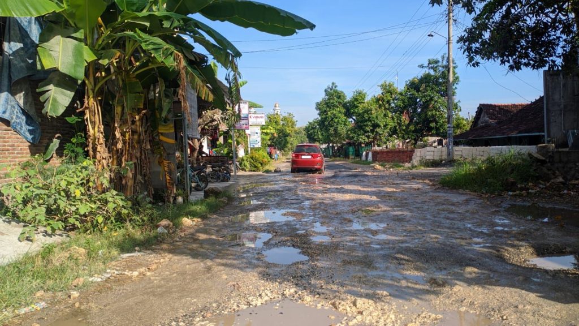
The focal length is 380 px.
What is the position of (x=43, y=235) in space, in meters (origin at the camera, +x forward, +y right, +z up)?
(5.78, -3.76, -1.11)

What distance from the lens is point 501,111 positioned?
32125mm

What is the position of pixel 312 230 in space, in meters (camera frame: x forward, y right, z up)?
(6.82, 0.42, -1.21)

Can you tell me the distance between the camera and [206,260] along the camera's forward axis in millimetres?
5242

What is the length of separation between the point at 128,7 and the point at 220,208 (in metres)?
5.24

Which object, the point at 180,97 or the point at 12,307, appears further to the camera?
the point at 180,97

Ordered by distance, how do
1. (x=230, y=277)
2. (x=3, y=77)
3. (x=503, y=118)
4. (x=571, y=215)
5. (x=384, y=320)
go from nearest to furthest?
(x=384, y=320)
(x=230, y=277)
(x=3, y=77)
(x=571, y=215)
(x=503, y=118)

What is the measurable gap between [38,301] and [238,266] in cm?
216

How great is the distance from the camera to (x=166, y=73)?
297 inches

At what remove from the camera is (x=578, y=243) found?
5438 millimetres

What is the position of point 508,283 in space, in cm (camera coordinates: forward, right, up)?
(399, 230, -127)

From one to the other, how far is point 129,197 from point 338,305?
5057mm

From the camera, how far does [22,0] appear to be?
16.0 ft

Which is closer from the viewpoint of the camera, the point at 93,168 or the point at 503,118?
the point at 93,168

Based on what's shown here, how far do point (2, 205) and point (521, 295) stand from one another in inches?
284

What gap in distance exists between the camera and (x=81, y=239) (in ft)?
18.6

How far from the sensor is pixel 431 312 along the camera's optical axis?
11.1 ft

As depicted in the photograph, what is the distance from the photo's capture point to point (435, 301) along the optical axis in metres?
3.61

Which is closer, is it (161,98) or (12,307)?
(12,307)

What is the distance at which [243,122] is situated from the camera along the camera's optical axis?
2097 centimetres

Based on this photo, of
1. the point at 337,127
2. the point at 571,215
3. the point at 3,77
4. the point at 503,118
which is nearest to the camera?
the point at 3,77

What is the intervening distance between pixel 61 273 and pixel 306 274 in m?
2.85

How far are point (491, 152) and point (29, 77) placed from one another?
18.1m
